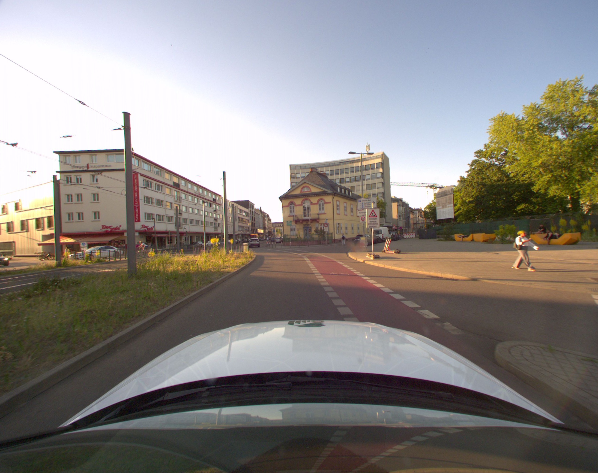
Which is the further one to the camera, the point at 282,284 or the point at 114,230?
the point at 114,230

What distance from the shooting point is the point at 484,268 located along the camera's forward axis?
948cm

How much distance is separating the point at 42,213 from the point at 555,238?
65.9 metres

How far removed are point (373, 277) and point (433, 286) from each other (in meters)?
2.16

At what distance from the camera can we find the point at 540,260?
38.4 ft

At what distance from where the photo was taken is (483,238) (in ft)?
83.3

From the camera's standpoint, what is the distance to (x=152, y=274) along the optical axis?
9.19m

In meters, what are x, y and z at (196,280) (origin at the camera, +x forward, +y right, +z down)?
(8.01, -3.81, 1.60)

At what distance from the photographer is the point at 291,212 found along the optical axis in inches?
1666

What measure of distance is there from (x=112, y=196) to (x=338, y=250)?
116ft

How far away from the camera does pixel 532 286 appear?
659 cm

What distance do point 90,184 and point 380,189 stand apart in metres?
69.7

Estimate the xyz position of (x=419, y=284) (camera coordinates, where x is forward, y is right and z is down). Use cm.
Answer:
(740, 384, 160)

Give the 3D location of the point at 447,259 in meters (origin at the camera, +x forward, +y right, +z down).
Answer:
(12.91, 8.33, 1.41)

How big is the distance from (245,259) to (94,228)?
1336 inches

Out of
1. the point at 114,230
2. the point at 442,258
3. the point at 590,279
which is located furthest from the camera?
the point at 114,230

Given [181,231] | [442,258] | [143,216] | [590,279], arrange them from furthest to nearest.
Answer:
[181,231] → [143,216] → [442,258] → [590,279]

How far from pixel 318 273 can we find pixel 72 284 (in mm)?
9107

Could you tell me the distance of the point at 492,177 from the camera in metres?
42.6

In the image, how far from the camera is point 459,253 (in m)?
16.3

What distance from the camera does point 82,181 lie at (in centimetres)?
3429

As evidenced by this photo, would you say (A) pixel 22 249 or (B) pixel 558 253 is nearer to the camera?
(B) pixel 558 253

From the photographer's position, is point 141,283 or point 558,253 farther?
point 558,253
